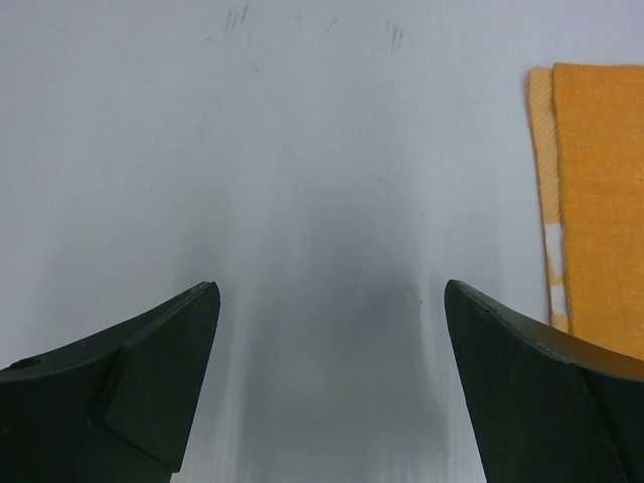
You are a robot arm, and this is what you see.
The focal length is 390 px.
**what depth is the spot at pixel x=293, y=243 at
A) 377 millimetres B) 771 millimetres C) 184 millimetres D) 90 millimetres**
C

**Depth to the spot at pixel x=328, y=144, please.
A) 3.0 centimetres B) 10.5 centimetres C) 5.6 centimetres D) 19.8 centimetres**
D

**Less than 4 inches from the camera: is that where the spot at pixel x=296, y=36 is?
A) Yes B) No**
B

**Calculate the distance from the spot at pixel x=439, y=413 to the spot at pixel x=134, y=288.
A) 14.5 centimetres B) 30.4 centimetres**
A

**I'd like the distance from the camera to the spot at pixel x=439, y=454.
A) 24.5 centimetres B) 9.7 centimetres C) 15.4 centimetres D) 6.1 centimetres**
C

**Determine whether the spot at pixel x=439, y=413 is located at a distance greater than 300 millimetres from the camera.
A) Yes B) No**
B

